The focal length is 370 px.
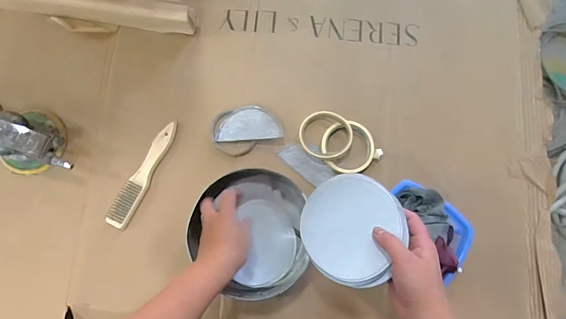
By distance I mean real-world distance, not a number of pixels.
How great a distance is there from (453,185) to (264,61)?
401 millimetres

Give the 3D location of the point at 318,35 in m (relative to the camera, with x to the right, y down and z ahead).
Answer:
(0.066, -0.234, 0.689)

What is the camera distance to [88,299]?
596 millimetres

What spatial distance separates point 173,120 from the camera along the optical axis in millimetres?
640

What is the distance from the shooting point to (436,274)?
392 millimetres

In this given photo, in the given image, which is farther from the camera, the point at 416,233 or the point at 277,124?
the point at 277,124

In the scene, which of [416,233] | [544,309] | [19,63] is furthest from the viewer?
[19,63]

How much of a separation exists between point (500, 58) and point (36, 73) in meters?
0.848

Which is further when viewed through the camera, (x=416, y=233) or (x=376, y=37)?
(x=376, y=37)

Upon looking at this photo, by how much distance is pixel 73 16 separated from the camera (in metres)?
0.667

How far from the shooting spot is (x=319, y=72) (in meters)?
0.677

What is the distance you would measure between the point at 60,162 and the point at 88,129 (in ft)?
0.291

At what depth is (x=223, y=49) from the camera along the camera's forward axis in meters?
0.677

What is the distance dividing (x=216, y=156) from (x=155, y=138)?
0.358ft

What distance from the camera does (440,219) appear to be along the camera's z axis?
1.840ft

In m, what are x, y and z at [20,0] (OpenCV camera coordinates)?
(-0.466, -0.282, 0.649)

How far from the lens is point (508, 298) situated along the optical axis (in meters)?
0.602

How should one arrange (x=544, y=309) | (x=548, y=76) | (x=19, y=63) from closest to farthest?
(x=544, y=309) → (x=19, y=63) → (x=548, y=76)

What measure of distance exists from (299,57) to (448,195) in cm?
36.1

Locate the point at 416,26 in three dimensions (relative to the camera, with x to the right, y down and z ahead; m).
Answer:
(0.257, -0.256, 0.701)

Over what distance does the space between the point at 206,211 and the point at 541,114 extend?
2.004 ft

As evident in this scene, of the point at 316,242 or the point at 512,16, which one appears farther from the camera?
the point at 512,16

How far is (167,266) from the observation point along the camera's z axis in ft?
1.997
